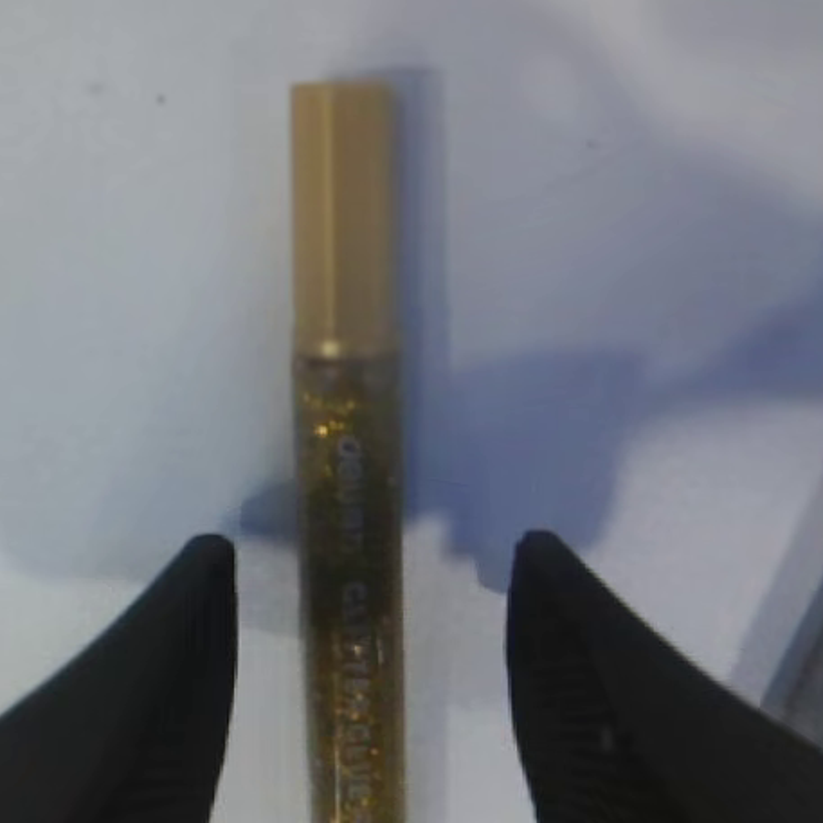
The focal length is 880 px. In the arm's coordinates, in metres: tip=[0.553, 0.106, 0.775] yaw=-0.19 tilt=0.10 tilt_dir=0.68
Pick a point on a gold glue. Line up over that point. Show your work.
Gold glue: at (344, 499)
Going straight down, the gripper lands at: (374, 593)
Error right in the picture ≈ -0.004 m
Error up in the picture ≈ 0.014 m
Picture right, in the arm's axes = (cos(yaw), sin(yaw)) = (cos(-0.19), sin(-0.19)) = (0.982, -0.189)
Picture up, in the arm's axes = (-sin(yaw), cos(yaw)) = (0.189, 0.982)
Move = error right × picture right + error up × picture up = -0.004 × (0.982, -0.189) + 0.014 × (0.189, 0.982) = (-0.001, 0.015) m
Target = tip + move = (0.553, 0.106) + (-0.001, 0.015) = (0.552, 0.121) m
Length of the move = √((-0.001)² + 0.015²) = 0.015 m
Lined up already (within 0.02 m)? 0.015 < 0.02, so yes
